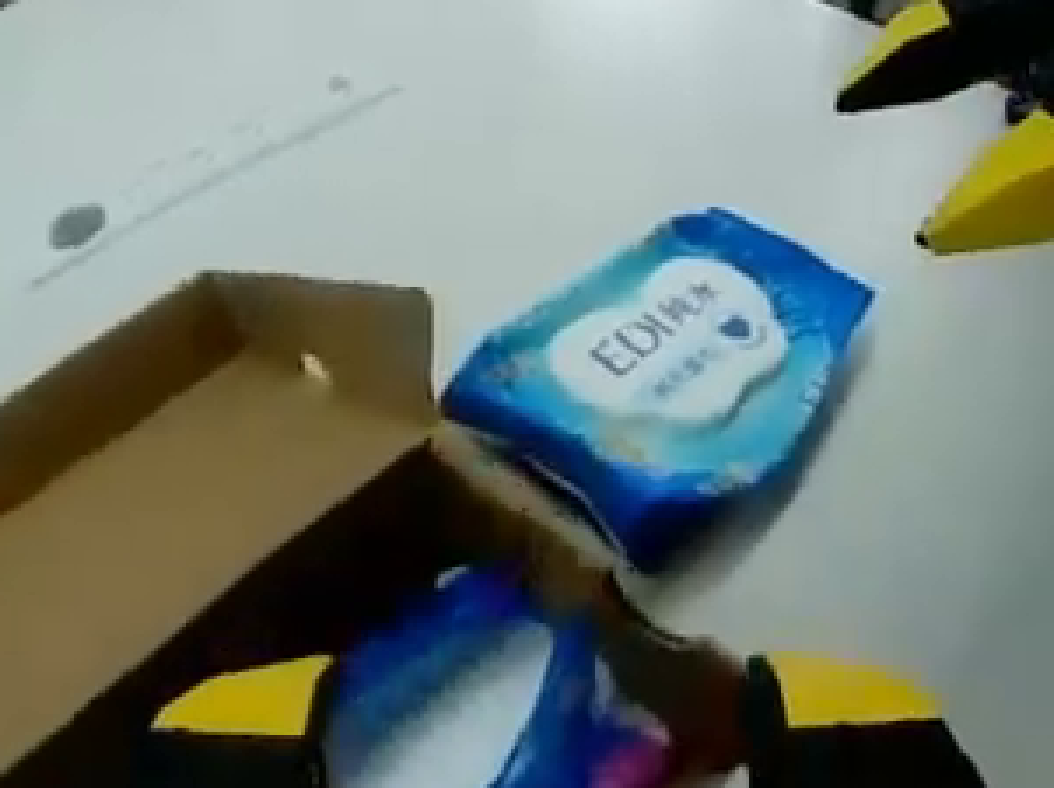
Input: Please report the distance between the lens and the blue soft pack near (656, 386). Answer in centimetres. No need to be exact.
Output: 28 centimetres
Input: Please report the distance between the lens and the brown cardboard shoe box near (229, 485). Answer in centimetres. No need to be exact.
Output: 21 centimetres
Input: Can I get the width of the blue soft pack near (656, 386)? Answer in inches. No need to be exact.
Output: 5 inches
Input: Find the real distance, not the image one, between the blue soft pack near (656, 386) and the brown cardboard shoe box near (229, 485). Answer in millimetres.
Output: 159 millimetres
